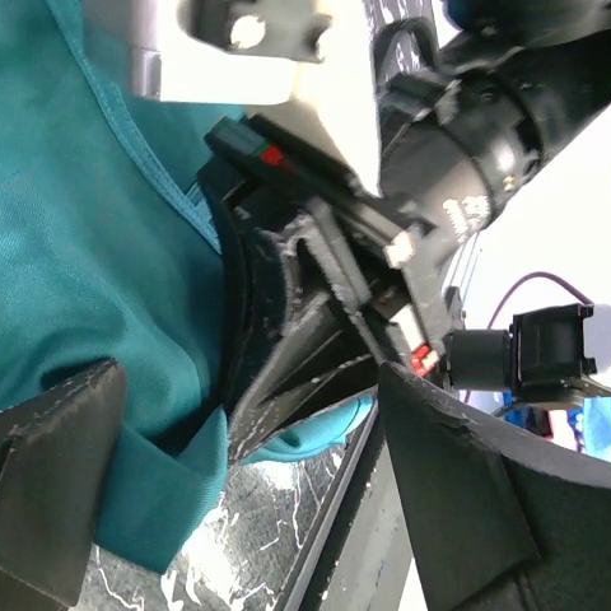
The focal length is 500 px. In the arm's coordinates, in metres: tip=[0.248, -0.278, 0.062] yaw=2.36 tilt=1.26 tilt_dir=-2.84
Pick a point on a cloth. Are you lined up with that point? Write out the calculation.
Cloth: at (84, 236)
Going straight down, the gripper lands at: (176, 374)
Error right in the image ≈ -0.030 m
Error up in the image ≈ 0.042 m
Image right, in the arm's axes = (cos(yaw), sin(yaw)) = (cos(2.36), sin(2.36)) = (-0.710, 0.704)
Image up, in the arm's axes = (-sin(yaw), cos(yaw)) = (-0.704, -0.710)
Move = error right × image right + error up × image up = -0.030 × (-0.710, 0.704) + 0.042 × (-0.704, -0.710) = (-0.008, -0.051) m
Goal = tip + move = (0.248, -0.278) + (-0.008, -0.051) = (0.240, -0.329) m
Distance to move = √((-0.008)² + (-0.051)²) = 0.052 m
Lined up (within 0.02 m)? 0.052 ≥ 0.02, so no
